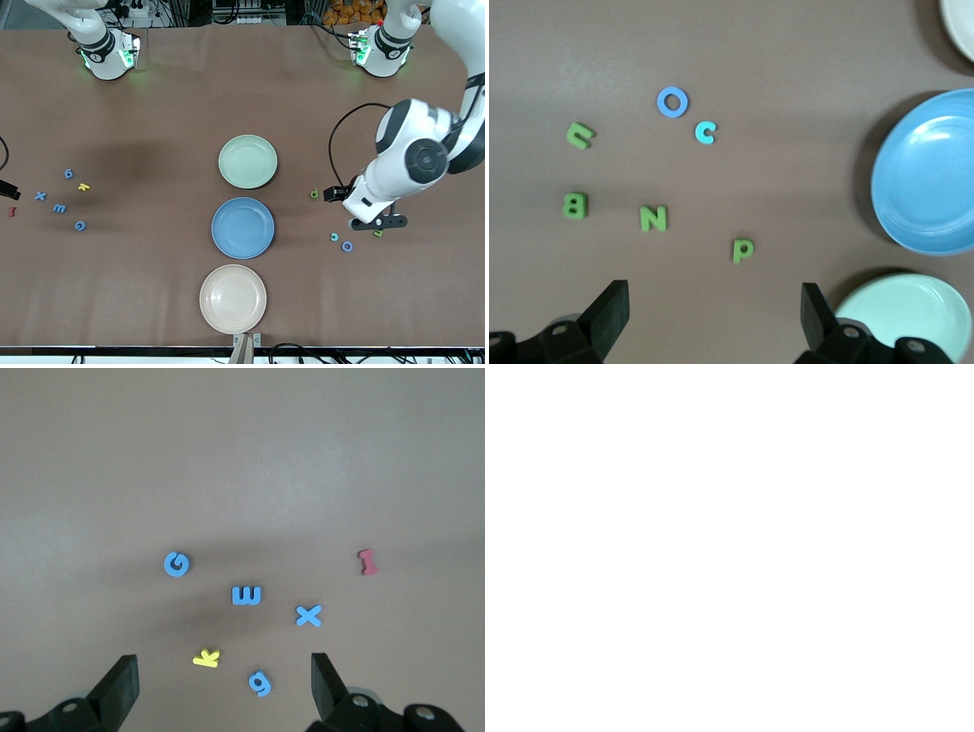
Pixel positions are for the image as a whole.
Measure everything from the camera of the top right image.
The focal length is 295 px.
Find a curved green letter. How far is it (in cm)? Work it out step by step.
Position in the image: (580, 135)
Edges: (574, 145), (585, 126)
Apparent size = √((585 − 574)² + (145 − 126)²) = 22 px
Physical size ≈ 2.5 cm
Depth = focal length × physical size ÷ apparent size = 295 × 2.5 ÷ 22 = 33.5 cm
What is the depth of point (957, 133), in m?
0.351
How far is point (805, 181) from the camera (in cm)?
36.3
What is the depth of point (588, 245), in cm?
37.2
